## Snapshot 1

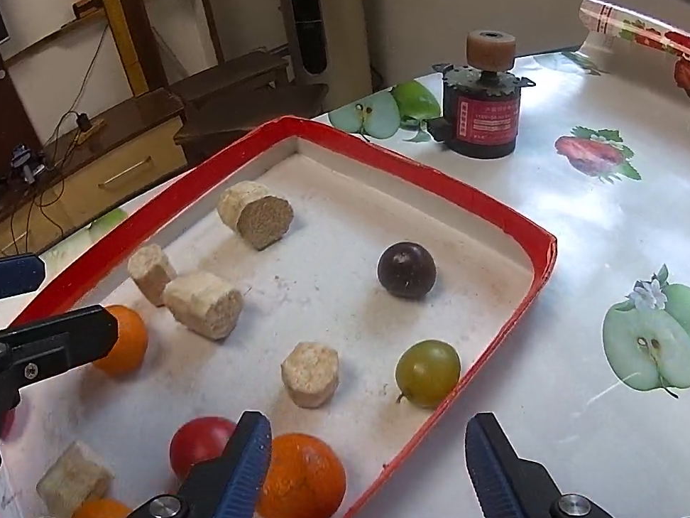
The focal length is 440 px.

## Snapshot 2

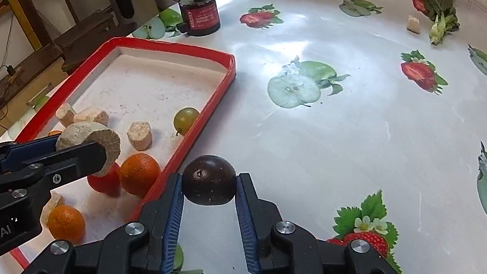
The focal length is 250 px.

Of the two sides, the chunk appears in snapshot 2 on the left.
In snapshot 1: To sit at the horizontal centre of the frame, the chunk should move right.
